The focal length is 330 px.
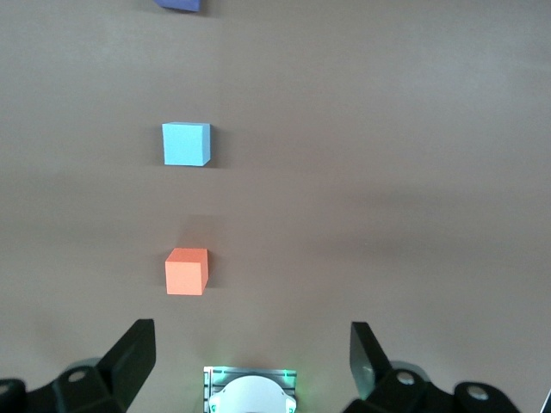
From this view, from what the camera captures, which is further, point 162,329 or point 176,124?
point 162,329

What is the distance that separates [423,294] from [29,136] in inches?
30.24

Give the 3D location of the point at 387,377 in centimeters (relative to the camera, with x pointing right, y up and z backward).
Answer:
(3.6, -5.5, -10.7)

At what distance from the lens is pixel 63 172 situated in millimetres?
568

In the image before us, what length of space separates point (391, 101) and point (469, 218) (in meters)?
0.265

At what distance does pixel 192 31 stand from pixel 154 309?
19.99 inches

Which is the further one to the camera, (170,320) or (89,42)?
(170,320)

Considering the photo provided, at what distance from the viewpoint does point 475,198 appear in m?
0.602

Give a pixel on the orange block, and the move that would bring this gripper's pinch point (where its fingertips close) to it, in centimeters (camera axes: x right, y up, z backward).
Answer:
(185, 271), offset (-14.6, -4.9, -40.4)

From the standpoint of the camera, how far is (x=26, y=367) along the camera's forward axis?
689mm

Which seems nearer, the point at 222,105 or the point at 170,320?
the point at 222,105

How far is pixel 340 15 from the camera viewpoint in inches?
19.93

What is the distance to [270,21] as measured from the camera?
0.507 metres

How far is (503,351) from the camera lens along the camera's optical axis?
707 millimetres

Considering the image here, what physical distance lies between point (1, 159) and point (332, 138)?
0.561 meters

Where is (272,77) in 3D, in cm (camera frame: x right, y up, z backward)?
(-0.8, 20.8, -53.1)

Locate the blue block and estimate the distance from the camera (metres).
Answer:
(185,144), 0.498 metres

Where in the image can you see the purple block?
[178, 4]

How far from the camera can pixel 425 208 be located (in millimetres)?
605

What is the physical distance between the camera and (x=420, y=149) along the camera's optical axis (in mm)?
572
